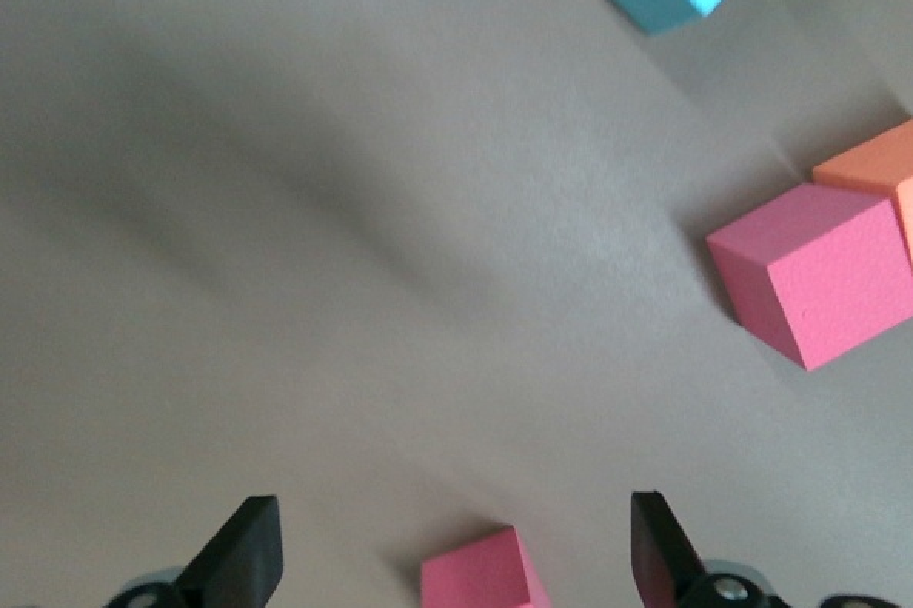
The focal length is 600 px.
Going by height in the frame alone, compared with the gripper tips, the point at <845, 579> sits lower.
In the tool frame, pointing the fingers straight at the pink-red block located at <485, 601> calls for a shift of 0.6 cm to the right and 11.6 cm down.
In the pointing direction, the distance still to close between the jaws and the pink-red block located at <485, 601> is 12.5 cm.
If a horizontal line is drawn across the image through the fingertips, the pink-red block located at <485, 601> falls below it.
